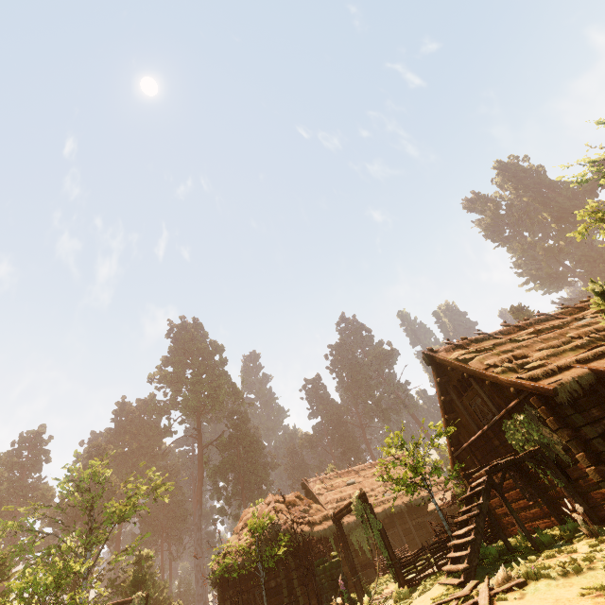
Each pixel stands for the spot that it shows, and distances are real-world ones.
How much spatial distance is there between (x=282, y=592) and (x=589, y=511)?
15.7 meters

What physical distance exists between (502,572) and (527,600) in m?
1.00

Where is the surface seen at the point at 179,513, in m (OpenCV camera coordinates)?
(-22.33, 38.24, 54.75)

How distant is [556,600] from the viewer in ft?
18.7

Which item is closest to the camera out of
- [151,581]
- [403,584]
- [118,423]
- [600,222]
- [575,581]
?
[575,581]

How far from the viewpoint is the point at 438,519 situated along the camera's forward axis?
82.6ft

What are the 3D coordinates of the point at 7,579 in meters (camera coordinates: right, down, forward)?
(-23.42, 21.92, 23.98)

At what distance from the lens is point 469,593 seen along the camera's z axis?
6.77 m

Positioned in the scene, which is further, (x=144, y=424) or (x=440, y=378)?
(x=144, y=424)

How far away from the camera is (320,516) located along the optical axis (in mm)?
20875

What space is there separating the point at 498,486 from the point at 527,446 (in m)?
2.66

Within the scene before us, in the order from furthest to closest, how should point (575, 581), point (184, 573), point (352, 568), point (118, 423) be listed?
point (184, 573) > point (118, 423) > point (352, 568) > point (575, 581)

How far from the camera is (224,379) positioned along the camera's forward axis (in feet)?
190

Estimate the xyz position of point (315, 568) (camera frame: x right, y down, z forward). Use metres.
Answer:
(0.65, 13.64, 15.51)

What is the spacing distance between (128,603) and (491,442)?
63.7 feet

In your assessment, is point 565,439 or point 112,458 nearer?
point 565,439

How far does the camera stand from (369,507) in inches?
526

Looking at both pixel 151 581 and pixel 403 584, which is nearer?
pixel 403 584

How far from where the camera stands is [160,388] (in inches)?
2509

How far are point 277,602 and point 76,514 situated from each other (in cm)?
4000

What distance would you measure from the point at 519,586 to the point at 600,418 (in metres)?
6.02

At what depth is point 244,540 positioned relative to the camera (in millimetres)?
19938

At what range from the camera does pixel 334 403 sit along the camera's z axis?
7175cm
